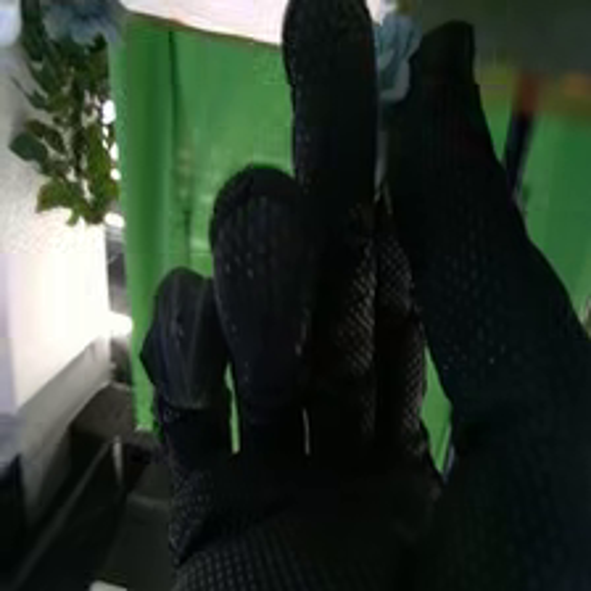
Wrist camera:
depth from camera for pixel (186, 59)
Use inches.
The camera is 44.5 inches from pixel (186, 59).
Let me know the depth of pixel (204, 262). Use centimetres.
Looks like 128.0 centimetres.
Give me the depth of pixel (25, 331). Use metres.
Roughly 2.488 metres from the viewpoint.
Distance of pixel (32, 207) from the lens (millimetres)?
That's 2384 millimetres.
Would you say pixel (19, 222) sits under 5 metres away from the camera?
Yes
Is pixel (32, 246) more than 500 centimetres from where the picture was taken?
No
